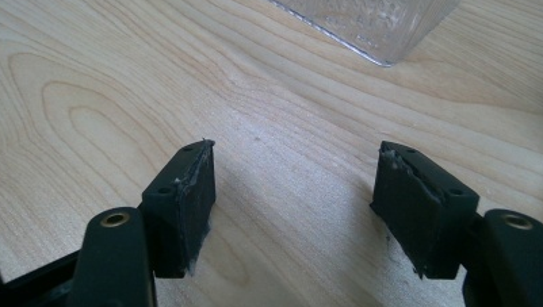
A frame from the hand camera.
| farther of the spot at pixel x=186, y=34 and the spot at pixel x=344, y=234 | The spot at pixel x=186, y=34 |
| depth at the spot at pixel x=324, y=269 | 9 cm |
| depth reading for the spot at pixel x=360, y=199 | 11 cm |
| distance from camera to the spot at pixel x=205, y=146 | 9 cm |
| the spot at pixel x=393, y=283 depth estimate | 9 cm |
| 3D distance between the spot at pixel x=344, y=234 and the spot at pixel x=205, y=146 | 6 cm |
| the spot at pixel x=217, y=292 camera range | 9 cm |
